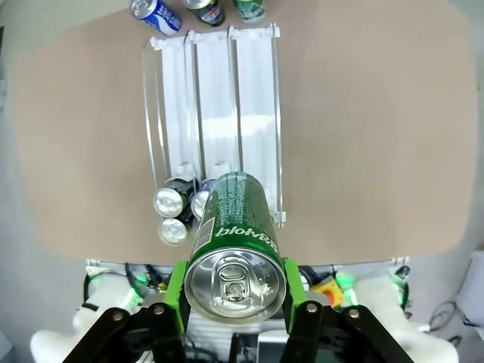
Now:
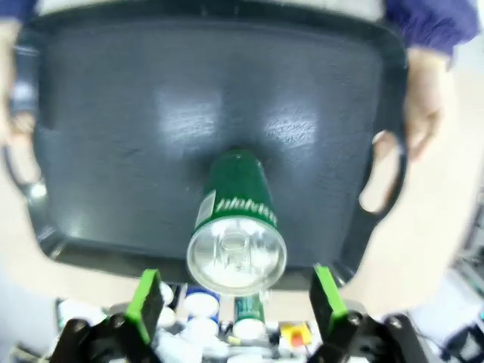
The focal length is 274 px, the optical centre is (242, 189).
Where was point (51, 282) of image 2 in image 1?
[78, 241]
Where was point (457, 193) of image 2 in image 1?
[460, 113]
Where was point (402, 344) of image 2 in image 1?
on the gripper
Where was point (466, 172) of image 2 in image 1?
[463, 92]
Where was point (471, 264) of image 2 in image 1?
out of view
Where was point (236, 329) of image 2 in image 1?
hidden
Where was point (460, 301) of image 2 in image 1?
out of view
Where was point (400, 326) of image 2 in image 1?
on the gripper
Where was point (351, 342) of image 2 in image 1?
on the gripper
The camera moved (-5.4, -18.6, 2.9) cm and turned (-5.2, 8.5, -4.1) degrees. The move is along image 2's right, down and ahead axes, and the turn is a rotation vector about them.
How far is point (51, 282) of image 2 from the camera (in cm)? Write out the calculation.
Match in image 1: (78, 241)
Lens distortion: too large to triangulate
Depth by eye ≈ 54.4 cm
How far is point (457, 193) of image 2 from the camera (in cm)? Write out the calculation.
Match in image 1: (460, 113)
Lens distortion: too large to triangulate
Depth by eye ≈ 47.6 cm
